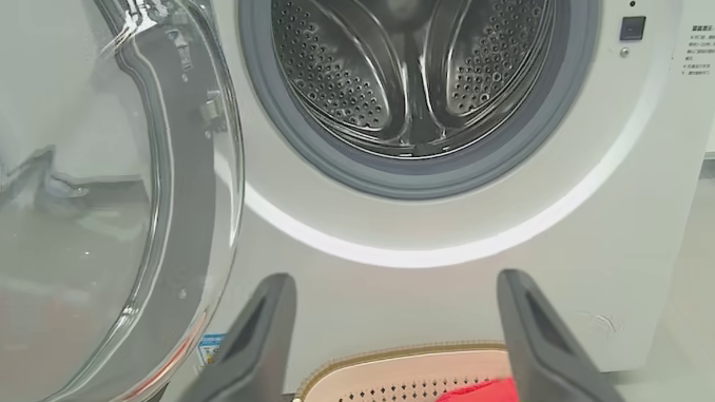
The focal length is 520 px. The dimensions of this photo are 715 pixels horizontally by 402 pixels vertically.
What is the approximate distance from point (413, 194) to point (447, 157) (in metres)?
0.051

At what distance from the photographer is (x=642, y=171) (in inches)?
19.35

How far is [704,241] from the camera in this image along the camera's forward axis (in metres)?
0.913

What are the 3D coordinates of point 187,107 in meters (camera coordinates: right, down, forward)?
(-0.111, -0.061, 0.345)

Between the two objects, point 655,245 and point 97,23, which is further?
point 655,245

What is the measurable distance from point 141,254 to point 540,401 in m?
0.313

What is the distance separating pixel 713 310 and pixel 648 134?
0.447m

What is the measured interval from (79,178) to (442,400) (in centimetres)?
41.0

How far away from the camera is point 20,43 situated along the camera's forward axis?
254 millimetres

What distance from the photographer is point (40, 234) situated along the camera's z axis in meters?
0.275

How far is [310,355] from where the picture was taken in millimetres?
611

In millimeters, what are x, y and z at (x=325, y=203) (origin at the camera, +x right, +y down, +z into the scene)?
(-33, 3, 537)

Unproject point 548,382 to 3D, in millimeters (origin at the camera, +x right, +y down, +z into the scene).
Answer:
(29, 27, 77)

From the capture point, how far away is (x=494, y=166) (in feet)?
1.664

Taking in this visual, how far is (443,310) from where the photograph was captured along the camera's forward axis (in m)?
0.578

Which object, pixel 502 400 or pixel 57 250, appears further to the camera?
pixel 502 400

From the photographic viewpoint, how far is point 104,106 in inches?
12.16

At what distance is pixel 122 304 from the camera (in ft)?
1.066

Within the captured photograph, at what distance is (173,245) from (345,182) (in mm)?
206

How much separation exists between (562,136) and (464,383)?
0.277 meters

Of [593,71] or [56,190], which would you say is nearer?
[56,190]
